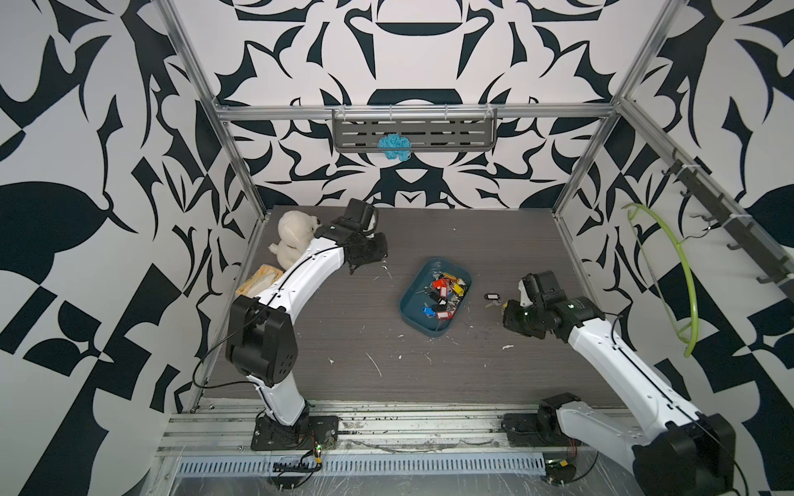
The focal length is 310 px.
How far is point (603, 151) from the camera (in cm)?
102.5
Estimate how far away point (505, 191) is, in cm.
121.1
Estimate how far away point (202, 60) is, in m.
0.842
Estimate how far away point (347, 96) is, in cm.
92.3
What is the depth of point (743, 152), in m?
0.612
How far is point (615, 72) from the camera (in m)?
0.880
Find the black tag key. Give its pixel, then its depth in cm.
(495, 299), 98.5 cm
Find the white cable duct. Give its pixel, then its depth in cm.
(256, 465), 71.4 cm
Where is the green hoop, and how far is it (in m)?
(691, 348), 0.657 m
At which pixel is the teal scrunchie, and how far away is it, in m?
(394, 146), 0.923 m
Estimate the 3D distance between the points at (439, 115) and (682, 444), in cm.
85.9
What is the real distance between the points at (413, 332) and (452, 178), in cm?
58.1
